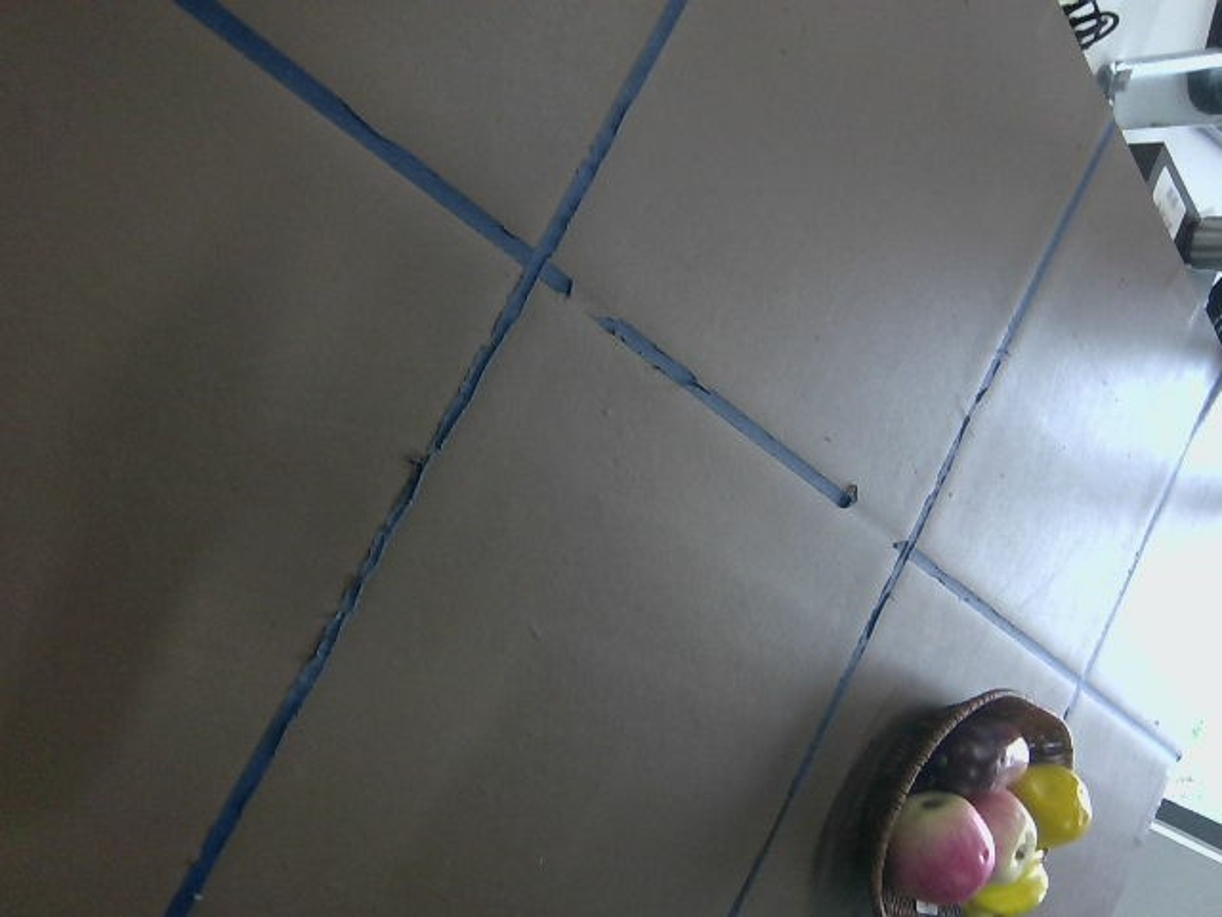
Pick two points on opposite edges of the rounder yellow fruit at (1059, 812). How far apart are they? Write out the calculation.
Real size ≈ 7.3 cm
Edges: (1035, 765), (1074, 840)
Size in the image = √((1074 - 1035)² + (840 - 765)²) = 85 px
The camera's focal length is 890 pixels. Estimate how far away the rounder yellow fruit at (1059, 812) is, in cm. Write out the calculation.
Depth = focal length × real size / size in the image = 890 × 7.3 / 85 = 76.4 cm
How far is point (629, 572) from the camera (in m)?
0.50
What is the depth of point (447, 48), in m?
0.38
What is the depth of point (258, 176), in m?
0.34
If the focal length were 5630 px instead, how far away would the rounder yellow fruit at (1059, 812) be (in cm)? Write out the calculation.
Depth = focal length × real size / size in the image = 5630 × 7.3 / 85 = 483.5 cm
